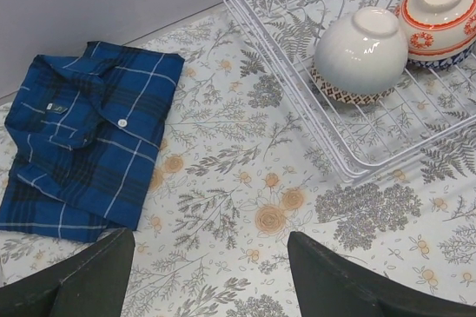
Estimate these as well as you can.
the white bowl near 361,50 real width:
109 mm
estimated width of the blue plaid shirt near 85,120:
221 mm
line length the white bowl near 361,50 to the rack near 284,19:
193 mm
